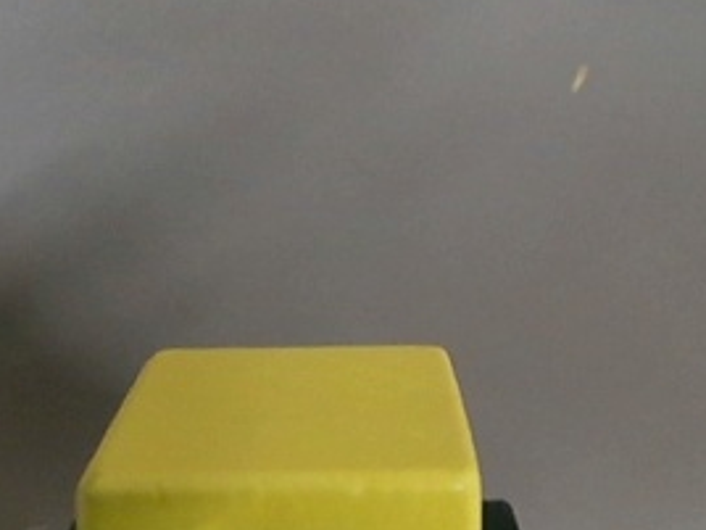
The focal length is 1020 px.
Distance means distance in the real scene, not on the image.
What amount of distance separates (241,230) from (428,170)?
0.261 ft

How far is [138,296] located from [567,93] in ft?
0.63

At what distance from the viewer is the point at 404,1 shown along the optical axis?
1.254ft

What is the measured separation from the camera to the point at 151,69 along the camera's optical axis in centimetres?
38.8

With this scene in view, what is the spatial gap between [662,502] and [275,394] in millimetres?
374

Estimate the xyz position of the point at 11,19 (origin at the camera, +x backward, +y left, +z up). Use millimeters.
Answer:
(-379, 129, 93)

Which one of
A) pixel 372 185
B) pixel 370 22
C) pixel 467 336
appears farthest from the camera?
pixel 467 336

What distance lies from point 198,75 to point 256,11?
0.03 m

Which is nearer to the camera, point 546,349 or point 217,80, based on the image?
point 217,80

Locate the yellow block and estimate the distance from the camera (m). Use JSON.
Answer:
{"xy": [275, 468], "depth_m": 0.123}

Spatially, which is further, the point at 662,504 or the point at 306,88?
the point at 662,504

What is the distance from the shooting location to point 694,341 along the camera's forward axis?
444 millimetres

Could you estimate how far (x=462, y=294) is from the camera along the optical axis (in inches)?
16.94

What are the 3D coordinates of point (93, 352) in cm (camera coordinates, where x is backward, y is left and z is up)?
(-43.3, 10.9, -3.6)

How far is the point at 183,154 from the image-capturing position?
402 mm

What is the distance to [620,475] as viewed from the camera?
18.46 inches

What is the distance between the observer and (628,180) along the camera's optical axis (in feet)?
1.36

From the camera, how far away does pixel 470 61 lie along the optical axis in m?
0.39
